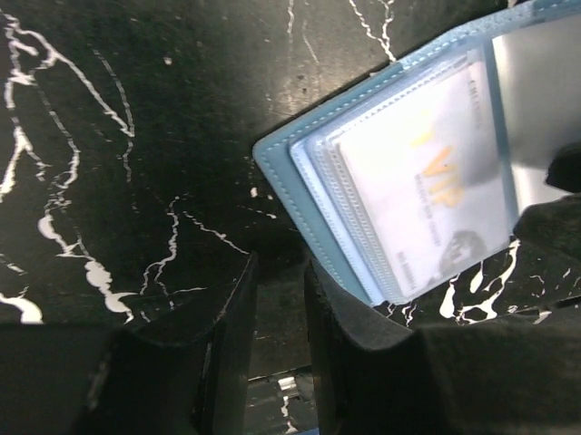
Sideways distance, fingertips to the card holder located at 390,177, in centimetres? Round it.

4 cm right

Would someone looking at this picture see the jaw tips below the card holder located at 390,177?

yes

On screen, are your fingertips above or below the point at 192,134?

below

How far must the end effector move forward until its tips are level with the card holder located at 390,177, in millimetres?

about 12 mm

